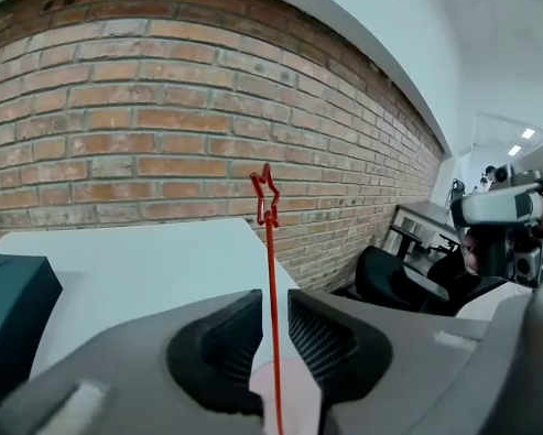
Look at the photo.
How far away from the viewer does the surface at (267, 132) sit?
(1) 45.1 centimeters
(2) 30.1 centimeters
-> 1
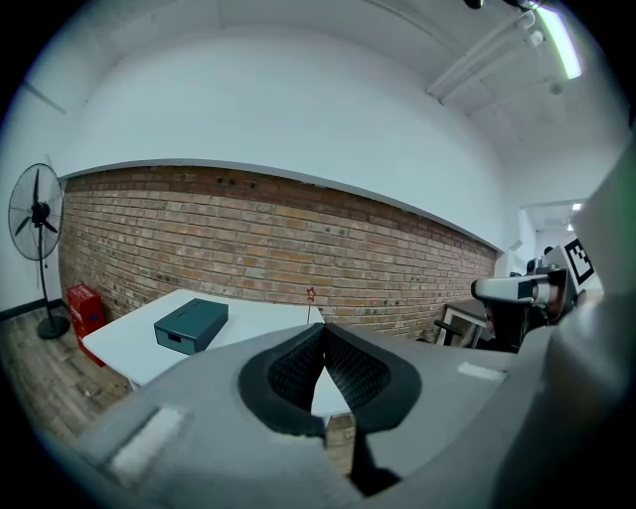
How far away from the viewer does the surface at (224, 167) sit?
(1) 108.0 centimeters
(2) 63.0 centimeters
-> 2
